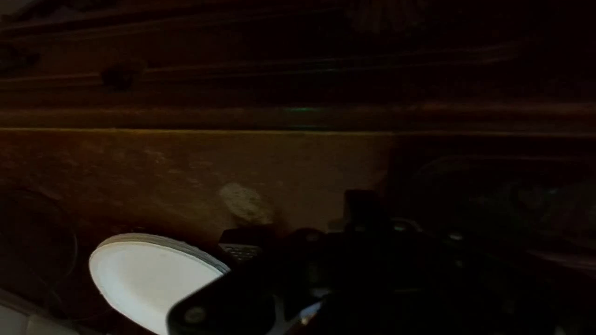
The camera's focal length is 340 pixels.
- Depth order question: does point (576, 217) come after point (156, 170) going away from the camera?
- No.
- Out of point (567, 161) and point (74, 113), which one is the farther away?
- Point (74, 113).
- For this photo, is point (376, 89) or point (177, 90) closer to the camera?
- Point (376, 89).
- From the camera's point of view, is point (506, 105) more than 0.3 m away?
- No.
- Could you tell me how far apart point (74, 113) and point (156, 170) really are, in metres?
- 0.083 m.
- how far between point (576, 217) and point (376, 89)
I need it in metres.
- 0.162 m.
